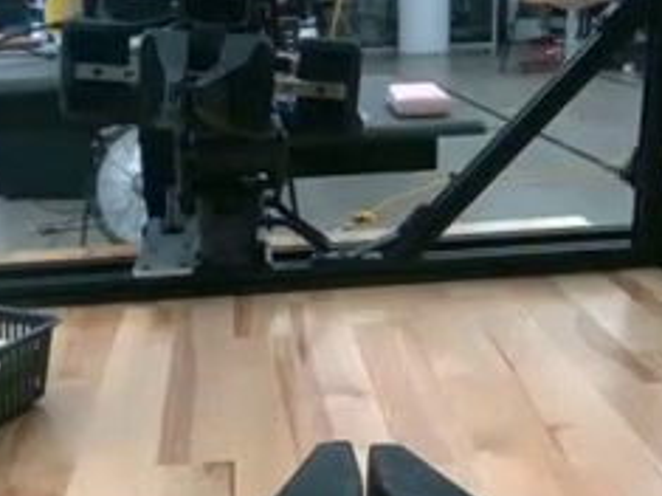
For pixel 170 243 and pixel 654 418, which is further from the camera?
pixel 170 243

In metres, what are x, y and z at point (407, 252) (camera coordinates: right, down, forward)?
(0.064, 0.005, 0.803)

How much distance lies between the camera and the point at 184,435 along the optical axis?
542mm

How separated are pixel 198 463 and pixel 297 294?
0.903 feet

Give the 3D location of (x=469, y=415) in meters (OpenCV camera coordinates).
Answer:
(0.084, 0.104, 0.560)

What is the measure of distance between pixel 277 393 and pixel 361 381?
58mm

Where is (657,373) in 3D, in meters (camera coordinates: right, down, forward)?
(0.214, 0.083, 0.607)

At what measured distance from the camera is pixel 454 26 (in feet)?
13.769

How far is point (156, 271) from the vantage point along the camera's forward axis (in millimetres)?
778

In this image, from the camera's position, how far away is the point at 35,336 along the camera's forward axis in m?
0.572

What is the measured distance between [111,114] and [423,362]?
0.271 m

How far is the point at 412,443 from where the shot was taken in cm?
52.8

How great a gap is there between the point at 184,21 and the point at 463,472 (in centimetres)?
31.9

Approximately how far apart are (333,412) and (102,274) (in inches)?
12.91

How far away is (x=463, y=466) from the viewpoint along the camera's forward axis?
1.651 ft

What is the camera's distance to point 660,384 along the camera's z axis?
1.948 feet

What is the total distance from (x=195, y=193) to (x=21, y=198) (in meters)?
2.590

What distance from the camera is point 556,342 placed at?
2.157 ft

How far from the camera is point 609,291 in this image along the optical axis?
74.4cm

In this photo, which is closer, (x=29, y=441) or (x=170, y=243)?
(x=29, y=441)
